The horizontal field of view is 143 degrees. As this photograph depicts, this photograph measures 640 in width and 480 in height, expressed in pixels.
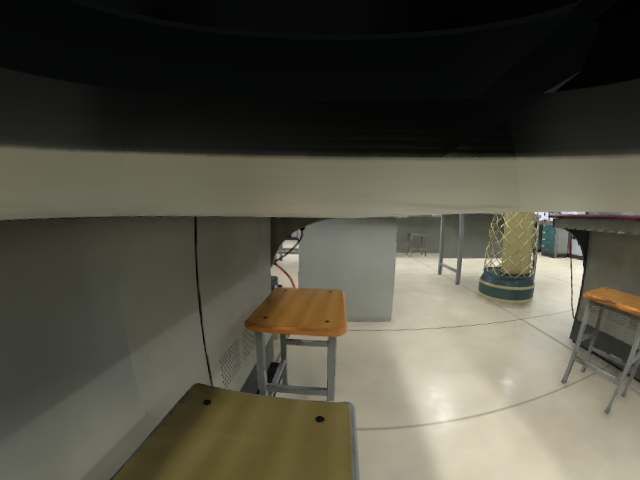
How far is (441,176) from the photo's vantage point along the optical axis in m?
0.02

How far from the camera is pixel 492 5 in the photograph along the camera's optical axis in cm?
3.1

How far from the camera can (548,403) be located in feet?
1.81

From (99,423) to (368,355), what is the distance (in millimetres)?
1152

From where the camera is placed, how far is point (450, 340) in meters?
1.23

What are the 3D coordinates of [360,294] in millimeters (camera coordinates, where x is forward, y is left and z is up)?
(1561, -252, -339)

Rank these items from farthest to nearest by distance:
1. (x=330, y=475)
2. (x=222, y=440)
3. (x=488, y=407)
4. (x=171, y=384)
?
(x=488, y=407)
(x=171, y=384)
(x=222, y=440)
(x=330, y=475)

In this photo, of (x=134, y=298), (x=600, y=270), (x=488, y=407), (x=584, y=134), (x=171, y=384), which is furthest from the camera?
(x=600, y=270)

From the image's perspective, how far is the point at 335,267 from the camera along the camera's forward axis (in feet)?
5.11

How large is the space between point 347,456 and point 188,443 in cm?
17.3

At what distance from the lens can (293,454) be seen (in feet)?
0.66

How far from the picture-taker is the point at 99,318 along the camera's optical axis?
0.695 ft

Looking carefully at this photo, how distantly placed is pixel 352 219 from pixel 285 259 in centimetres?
265.5

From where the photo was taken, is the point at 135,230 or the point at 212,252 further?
the point at 212,252

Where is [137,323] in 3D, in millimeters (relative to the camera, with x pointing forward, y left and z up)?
(281, 253, -116)

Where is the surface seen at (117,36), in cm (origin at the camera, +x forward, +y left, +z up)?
(1.0, 1.4, 1.4)

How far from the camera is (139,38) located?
11 mm

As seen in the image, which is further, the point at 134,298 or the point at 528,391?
the point at 528,391

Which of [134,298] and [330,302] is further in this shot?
[330,302]

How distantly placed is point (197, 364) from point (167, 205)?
1.573 ft

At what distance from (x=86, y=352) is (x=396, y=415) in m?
0.88

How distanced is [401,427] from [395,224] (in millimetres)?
1130

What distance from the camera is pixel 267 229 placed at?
3.209 feet
